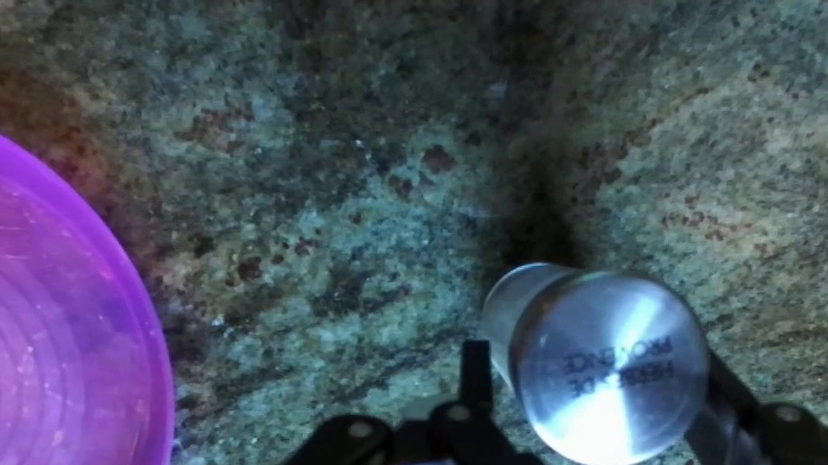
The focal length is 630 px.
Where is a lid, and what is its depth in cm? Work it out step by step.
Pixel: (608, 372)
Edge pixels: (567, 278), (655, 453)
Span in pixels = √((655 - 567)² + (453 - 278)²) = 196 px
Actual span ≈ 4.5 cm
Depth = focal length · actual span / span in pixels = 630 · 4.5 / 196 = 14.5 cm
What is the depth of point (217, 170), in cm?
21.3
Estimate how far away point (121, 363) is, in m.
0.214
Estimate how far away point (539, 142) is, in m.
0.222
